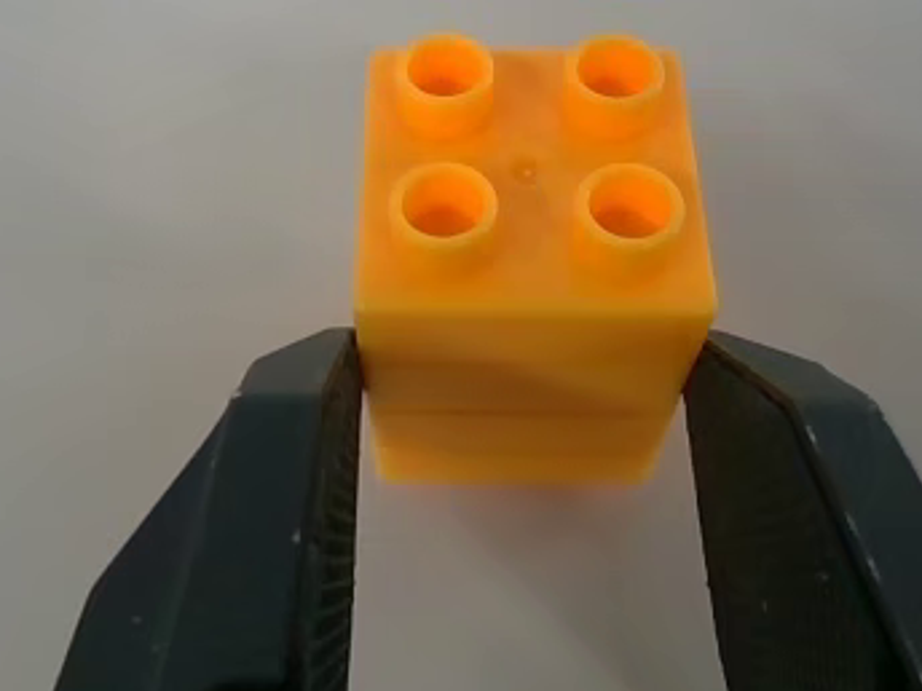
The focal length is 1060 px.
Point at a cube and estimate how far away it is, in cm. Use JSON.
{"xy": [534, 258], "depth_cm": 9.3}
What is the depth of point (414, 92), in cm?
9.7
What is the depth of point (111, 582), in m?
0.066
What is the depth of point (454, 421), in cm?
10.7
